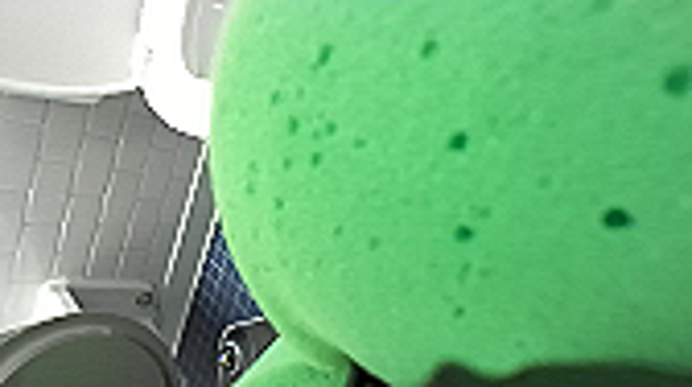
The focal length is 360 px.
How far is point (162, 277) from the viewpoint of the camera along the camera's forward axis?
1.135 meters

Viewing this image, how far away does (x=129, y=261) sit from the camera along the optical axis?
1040 mm

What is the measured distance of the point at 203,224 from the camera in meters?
1.168

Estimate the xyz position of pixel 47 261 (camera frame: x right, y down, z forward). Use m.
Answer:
(-0.721, 0.162, 0.891)

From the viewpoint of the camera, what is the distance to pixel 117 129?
2.922 feet

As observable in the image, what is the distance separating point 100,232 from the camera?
3.132 feet

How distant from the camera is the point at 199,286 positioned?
122.2 centimetres

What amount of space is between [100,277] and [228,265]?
1.134ft

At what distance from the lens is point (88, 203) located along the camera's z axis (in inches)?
35.69

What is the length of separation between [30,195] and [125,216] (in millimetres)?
214

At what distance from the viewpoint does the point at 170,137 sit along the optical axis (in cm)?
99.2

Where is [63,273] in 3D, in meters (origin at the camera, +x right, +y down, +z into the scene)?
(-0.707, 0.200, 0.927)

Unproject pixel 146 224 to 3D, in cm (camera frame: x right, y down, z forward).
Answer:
(-54.7, 8.0, 103.3)

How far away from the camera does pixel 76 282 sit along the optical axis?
956 millimetres

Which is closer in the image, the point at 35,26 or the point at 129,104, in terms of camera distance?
the point at 35,26

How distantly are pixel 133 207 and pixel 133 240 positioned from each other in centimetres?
10.3

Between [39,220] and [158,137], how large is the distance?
0.334m

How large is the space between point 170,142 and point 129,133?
0.107 metres

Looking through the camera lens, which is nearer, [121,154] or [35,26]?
[35,26]

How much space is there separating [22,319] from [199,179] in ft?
1.822

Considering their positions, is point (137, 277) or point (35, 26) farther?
point (137, 277)
